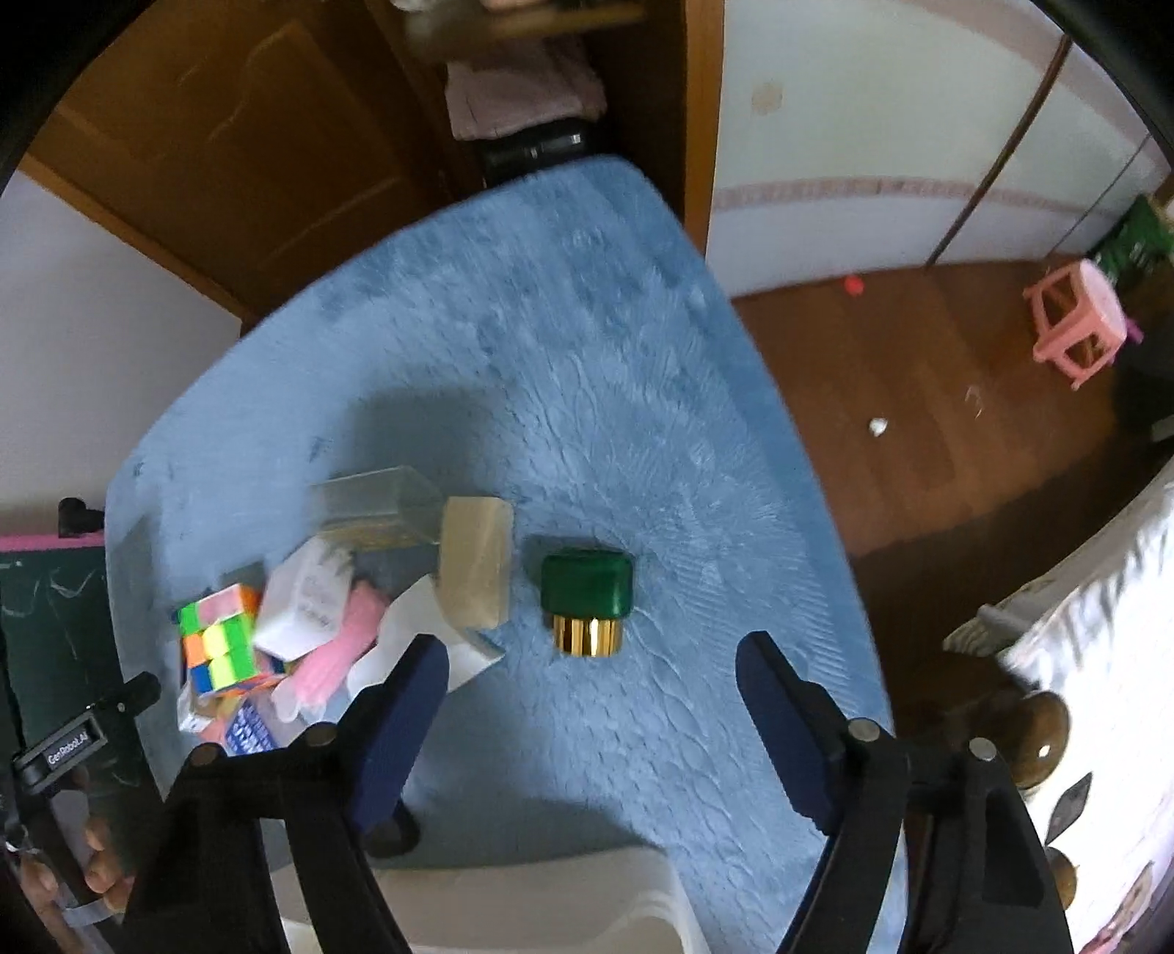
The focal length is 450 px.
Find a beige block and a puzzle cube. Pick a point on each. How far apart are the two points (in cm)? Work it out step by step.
Beige block: pixel (475, 562), depth ~ 18.2 cm
Puzzle cube: pixel (219, 639), depth ~ 17.6 cm
Gap in the image plane ~ 16.0 cm
Depth gap = 18.2 - 17.6 = 0.6 cm
Straight-line distance = sqrt(gap in the image plane**2 + depth gap**2) = sqrt(16.0**2 + 0.6**2) = 16.0 cm
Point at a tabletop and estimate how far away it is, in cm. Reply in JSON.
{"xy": [588, 331], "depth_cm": 21.9}
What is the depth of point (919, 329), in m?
0.814
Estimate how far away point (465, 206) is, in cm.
24.5
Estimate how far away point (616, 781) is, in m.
0.191
